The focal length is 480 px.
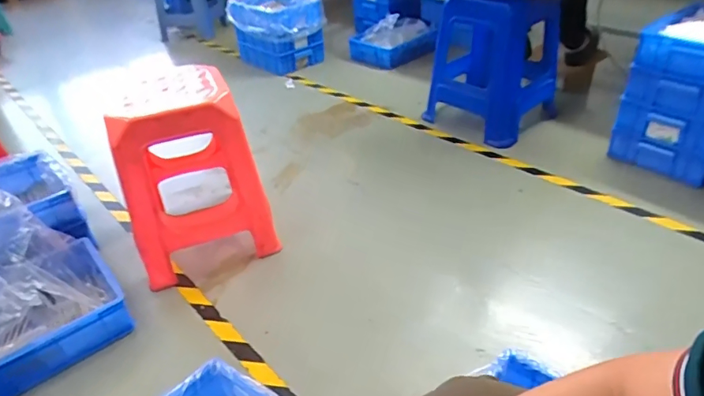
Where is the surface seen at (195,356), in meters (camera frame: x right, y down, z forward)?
(-0.350, 0.356, 1.063)

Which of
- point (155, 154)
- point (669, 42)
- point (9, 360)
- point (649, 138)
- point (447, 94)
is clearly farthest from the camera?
point (447, 94)

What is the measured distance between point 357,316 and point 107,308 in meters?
0.61

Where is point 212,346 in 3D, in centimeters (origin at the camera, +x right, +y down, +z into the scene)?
(-31.8, 33.9, 108.4)

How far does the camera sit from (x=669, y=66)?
1.12 metres

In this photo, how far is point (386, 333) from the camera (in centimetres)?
121.9

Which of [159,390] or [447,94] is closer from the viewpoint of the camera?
[159,390]

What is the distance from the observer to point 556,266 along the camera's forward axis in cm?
122.0

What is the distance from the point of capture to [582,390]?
340 mm

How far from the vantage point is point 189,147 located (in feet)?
4.73

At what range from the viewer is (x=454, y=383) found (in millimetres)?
448

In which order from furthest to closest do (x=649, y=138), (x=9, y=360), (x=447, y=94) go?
(x=447, y=94)
(x=649, y=138)
(x=9, y=360)

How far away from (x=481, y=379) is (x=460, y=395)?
2.4 centimetres

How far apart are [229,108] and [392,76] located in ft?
5.01

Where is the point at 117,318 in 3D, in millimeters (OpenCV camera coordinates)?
(-539, 276, 1090)

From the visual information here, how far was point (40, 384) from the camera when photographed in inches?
41.12

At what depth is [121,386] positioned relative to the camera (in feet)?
3.44

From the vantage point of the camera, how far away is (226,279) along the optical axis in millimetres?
1305

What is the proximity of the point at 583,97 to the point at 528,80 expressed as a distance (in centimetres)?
36.6

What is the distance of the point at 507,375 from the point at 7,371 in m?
1.00

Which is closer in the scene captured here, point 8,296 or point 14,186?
point 8,296

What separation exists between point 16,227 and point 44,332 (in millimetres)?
323
